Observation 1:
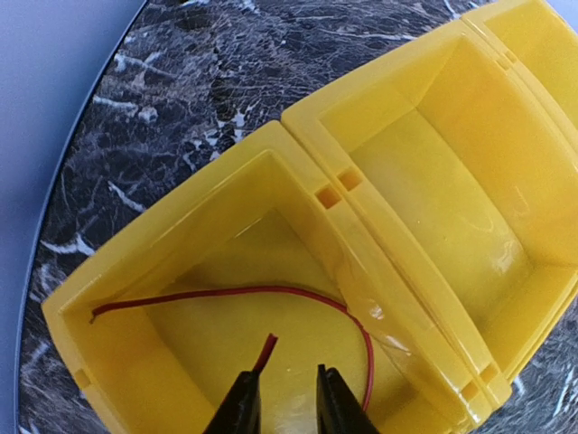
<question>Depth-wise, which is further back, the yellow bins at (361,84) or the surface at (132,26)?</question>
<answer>My answer is the surface at (132,26).</answer>
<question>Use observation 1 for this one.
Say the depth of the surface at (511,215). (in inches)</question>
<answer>About 6.5 in.</answer>
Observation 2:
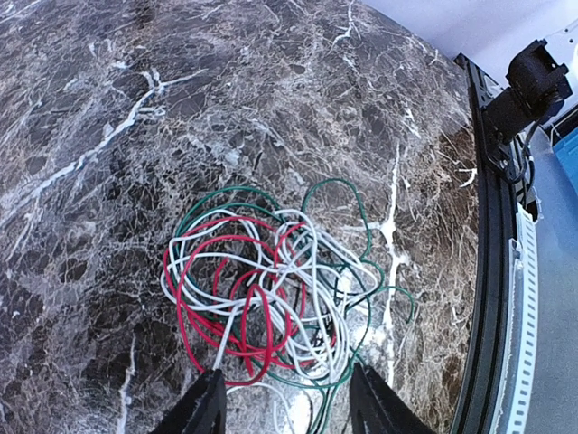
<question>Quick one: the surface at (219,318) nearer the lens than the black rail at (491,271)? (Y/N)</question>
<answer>Y</answer>
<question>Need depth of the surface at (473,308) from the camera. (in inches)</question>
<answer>Estimated at 9.3 in.</answer>
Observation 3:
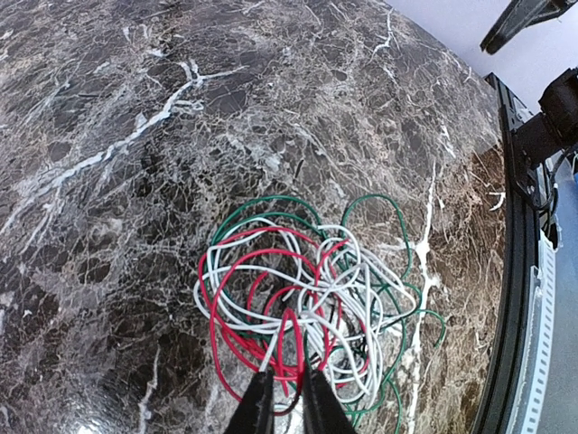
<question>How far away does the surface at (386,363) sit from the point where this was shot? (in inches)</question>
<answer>About 7.1 in from the camera.</answer>
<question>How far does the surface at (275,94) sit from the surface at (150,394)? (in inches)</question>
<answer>8.8 in or so.</answer>
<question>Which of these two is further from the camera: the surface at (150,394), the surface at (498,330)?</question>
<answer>My answer is the surface at (498,330).</answer>
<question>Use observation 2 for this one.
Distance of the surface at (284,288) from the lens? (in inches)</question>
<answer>7.5 in, roughly.</answer>
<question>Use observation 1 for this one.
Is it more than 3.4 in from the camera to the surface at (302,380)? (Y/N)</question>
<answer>Y</answer>
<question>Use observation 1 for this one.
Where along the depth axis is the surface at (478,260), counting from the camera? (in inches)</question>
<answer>Roughly 6.7 in from the viewpoint.</answer>
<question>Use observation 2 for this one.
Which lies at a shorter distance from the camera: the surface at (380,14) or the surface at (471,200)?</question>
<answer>the surface at (471,200)</answer>
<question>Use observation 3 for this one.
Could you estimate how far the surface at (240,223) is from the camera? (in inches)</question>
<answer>Estimated at 7.2 in.</answer>
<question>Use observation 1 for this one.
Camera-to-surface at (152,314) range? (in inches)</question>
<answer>Around 6.5 in.</answer>
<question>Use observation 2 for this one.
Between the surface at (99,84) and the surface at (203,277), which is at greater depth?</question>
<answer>It would be the surface at (99,84).</answer>
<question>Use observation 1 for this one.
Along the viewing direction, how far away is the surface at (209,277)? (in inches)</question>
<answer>Roughly 6.7 in.</answer>
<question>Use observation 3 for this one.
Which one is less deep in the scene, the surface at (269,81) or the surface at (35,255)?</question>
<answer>The surface at (35,255) sits closer.</answer>
